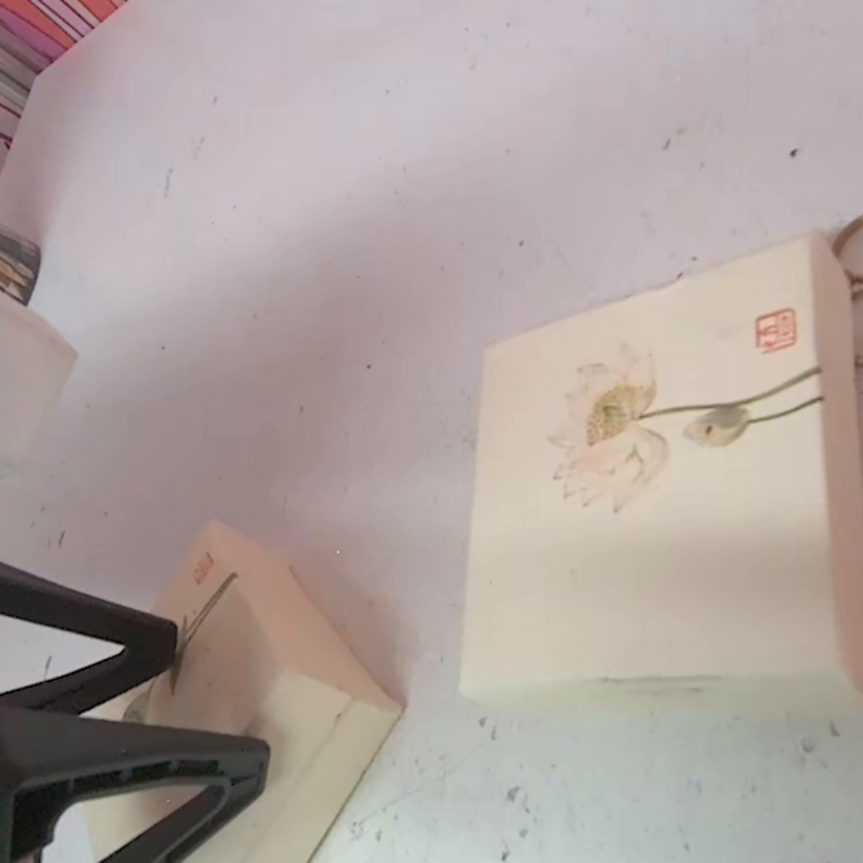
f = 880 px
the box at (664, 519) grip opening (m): 0.091
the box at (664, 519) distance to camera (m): 0.193
